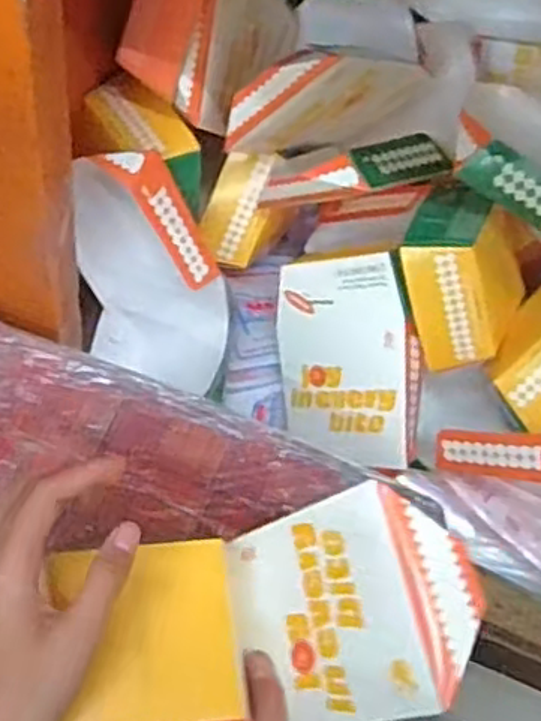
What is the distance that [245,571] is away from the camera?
1.536 ft

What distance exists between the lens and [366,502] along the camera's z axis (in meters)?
0.426

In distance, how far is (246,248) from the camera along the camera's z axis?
712 mm

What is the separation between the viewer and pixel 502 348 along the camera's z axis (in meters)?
0.666

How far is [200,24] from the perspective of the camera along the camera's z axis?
60.0cm

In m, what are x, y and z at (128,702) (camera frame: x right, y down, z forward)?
(-0.068, 0.164, 0.402)

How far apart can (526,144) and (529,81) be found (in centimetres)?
5.4

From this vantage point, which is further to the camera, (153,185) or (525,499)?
(525,499)

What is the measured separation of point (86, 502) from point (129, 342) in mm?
237

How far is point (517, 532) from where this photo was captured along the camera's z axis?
723 millimetres

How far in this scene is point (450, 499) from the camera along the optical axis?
2.360 feet

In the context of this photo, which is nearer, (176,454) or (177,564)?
(177,564)

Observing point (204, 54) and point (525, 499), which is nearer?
point (204, 54)

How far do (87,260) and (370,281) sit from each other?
224 mm

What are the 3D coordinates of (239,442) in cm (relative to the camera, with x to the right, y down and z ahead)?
(-2.2, 5.4, 56.6)

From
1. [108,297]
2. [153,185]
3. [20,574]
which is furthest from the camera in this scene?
[108,297]

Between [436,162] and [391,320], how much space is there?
115 millimetres

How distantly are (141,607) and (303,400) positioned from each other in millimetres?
296

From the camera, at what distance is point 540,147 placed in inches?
28.80

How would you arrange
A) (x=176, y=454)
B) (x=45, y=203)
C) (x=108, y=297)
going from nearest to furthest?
(x=45, y=203), (x=176, y=454), (x=108, y=297)

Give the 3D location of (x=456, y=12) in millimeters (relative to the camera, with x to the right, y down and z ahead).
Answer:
(142, -272, 745)

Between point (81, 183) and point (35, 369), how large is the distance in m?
0.162

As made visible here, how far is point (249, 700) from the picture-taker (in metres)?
0.429
